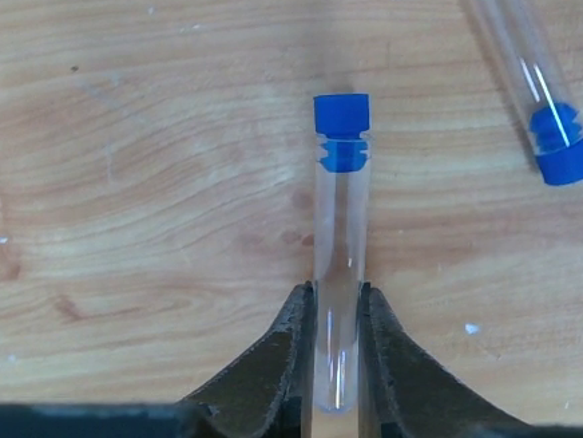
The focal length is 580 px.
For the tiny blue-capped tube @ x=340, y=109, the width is 0.013 metres.
